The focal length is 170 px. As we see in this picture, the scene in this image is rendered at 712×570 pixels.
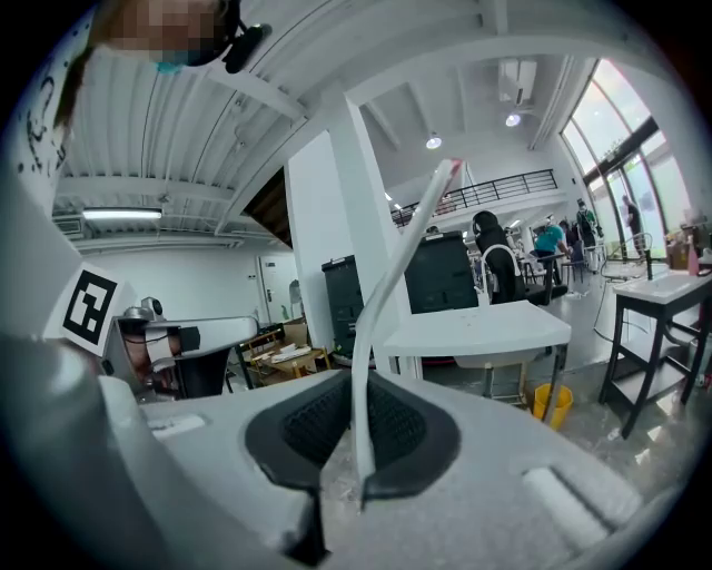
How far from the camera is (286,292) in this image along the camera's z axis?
428.2cm

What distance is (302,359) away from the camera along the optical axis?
3.282 ft

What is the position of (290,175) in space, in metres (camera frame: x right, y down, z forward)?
(-0.743, -1.214, 1.589)

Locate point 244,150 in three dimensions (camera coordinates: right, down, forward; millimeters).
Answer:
(-1345, -1587, 1434)

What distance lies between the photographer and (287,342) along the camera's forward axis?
1.711m

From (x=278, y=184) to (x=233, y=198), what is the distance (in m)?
0.720

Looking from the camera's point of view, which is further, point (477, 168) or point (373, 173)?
point (477, 168)

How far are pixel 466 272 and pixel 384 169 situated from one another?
609.1cm

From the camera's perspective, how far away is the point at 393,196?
20.775ft

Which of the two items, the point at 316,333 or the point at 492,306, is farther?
the point at 316,333

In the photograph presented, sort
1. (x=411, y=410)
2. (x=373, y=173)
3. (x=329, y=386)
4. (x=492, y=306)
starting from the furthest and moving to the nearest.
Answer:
1. (x=373, y=173)
2. (x=492, y=306)
3. (x=329, y=386)
4. (x=411, y=410)

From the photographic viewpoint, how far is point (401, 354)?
24.36 inches

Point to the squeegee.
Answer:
[372,323]

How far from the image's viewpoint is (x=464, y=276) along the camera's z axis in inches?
44.62

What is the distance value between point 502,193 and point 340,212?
5.667 meters

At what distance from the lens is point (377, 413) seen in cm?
8.4

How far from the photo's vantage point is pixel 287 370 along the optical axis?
2.858 feet

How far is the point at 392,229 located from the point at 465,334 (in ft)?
2.402
